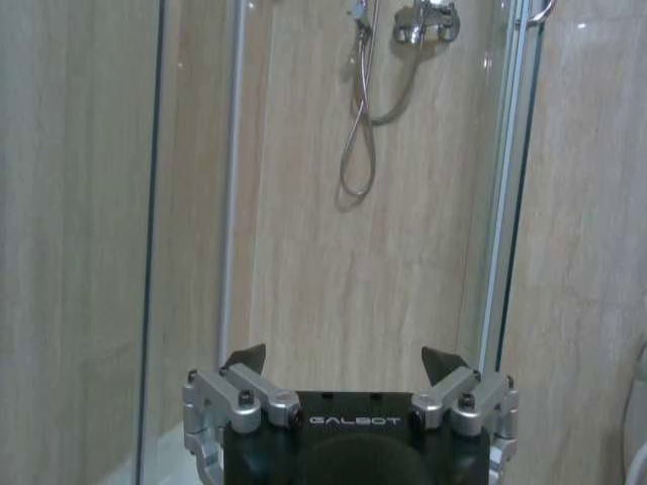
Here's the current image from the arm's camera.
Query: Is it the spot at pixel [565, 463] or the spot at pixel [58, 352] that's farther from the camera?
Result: the spot at pixel [565, 463]
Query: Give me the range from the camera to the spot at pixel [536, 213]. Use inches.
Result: 38.5 in
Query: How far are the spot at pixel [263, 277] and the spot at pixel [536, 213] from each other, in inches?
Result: 36.5 in
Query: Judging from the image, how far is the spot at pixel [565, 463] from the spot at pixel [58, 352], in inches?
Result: 51.5 in
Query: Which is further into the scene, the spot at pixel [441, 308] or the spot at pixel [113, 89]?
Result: the spot at pixel [441, 308]
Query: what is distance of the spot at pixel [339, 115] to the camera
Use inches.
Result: 45.6 in
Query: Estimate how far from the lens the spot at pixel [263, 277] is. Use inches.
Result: 49.4 in
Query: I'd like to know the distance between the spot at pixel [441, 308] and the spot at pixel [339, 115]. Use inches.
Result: 23.7 in
